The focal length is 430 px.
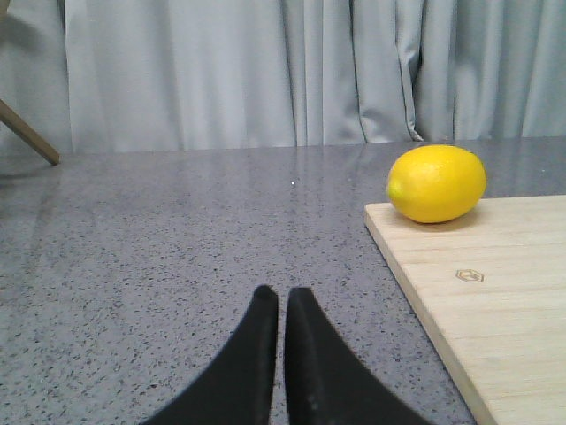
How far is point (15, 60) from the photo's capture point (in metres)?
0.675

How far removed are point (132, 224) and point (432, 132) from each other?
514 mm

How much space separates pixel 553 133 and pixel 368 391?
817 millimetres

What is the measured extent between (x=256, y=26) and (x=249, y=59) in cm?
5.1

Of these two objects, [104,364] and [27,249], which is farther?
[27,249]

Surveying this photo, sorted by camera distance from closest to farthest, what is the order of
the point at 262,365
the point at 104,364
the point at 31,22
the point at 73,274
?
the point at 262,365, the point at 104,364, the point at 73,274, the point at 31,22

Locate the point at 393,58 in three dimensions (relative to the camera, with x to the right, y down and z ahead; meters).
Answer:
(0.170, -0.208, 0.674)

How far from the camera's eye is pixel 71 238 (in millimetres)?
414

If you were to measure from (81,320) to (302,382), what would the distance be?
0.829 feet

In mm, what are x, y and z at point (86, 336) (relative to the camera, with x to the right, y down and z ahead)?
(-123, 88, 273)

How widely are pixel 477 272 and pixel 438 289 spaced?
0.124ft

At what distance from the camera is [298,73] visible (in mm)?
710

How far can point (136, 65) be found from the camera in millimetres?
684

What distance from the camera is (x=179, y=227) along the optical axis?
42.7 cm

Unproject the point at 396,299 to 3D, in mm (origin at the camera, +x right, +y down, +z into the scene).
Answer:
(77, 72, 299)

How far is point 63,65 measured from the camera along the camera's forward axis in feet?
2.238

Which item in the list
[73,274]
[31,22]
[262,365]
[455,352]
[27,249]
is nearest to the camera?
[262,365]

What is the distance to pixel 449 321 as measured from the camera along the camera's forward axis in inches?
9.63

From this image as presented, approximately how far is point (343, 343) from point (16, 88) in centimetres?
76.8

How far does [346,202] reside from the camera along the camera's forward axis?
479 millimetres

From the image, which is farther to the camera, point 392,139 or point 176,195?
point 392,139

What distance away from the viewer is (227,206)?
0.477 m
